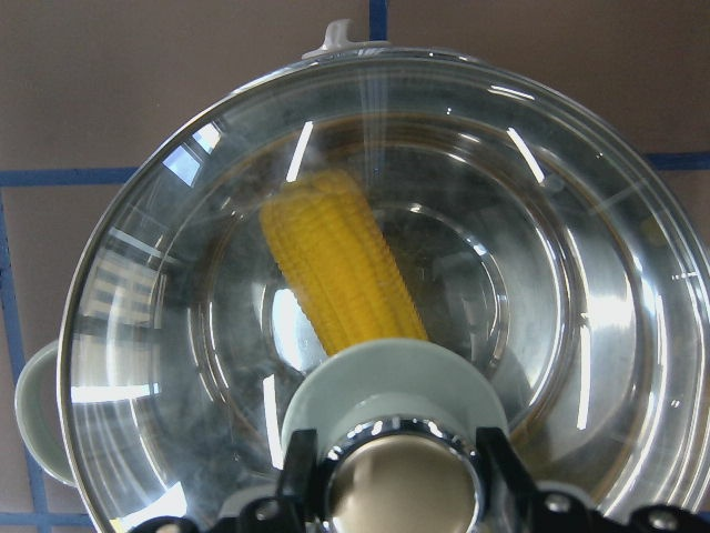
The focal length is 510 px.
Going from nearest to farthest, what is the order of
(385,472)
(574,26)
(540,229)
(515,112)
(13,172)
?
(385,472)
(515,112)
(540,229)
(574,26)
(13,172)

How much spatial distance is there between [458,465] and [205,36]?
0.272 meters

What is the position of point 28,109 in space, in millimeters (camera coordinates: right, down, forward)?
(-201, -92, 307)

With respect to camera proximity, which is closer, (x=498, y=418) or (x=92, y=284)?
(x=498, y=418)

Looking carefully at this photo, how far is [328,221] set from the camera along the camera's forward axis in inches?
8.70

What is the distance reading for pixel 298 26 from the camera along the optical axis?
11.58 inches

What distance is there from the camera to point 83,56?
300 mm

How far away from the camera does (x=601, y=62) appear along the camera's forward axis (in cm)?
29.3

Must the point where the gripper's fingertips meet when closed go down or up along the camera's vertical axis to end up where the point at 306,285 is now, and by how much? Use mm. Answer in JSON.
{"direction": "up", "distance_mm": 50}

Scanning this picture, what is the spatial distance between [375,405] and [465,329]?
6.25 inches

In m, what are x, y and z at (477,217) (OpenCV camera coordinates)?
(0.060, -0.024, 0.268)

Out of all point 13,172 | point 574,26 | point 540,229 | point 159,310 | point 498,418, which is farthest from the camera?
point 13,172

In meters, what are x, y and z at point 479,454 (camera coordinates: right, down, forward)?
(0.033, 0.054, 0.143)

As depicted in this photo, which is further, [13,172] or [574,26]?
[13,172]

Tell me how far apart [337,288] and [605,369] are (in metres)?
0.124

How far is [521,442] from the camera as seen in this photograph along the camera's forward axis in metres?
0.263

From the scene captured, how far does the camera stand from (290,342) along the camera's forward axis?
28.6 centimetres

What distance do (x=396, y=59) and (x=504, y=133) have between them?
0.160ft

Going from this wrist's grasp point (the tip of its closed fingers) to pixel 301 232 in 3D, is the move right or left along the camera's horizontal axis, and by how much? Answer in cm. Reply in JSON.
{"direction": "left", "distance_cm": 3.7}

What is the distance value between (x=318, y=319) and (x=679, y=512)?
15.8 centimetres

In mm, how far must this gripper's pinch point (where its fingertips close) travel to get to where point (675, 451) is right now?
116

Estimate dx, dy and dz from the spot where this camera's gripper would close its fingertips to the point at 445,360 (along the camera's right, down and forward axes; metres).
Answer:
(0.015, -0.030, 0.000)

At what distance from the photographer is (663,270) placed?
19.0 centimetres

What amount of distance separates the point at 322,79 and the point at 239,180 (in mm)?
52

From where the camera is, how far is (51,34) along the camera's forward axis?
0.978ft

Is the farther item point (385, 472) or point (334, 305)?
point (334, 305)

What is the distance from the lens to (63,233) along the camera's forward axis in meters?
0.321
